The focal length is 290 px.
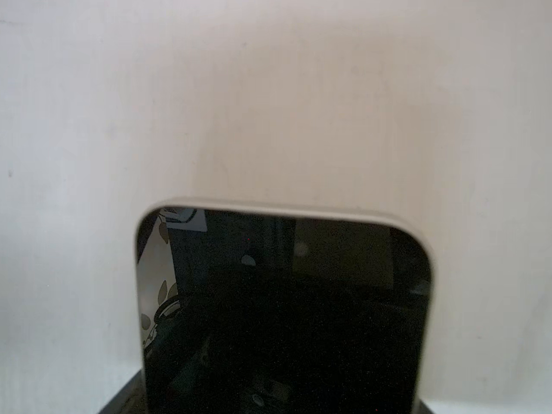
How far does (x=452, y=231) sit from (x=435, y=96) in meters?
0.040

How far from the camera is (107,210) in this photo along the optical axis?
0.097 metres

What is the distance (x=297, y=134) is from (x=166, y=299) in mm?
64

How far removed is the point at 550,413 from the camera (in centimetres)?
9.6

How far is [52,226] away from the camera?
98 mm

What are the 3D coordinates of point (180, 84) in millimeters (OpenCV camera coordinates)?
(-31, -37, 95)

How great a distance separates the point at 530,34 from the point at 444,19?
2.6cm

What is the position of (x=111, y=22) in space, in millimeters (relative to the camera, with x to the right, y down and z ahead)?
(-54, -56, 95)

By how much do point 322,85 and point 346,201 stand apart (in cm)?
3.5

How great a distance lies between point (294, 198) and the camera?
9.6cm

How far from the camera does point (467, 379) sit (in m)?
0.097

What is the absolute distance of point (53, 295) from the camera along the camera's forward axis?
99 millimetres

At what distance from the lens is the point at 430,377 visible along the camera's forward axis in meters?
0.098

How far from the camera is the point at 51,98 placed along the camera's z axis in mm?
96

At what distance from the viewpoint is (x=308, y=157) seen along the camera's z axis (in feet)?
0.313

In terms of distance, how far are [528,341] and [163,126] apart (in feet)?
0.447

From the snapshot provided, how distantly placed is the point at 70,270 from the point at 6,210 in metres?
0.030

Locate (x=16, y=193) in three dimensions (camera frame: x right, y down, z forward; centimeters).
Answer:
(-9.0, -0.4, 9.8)
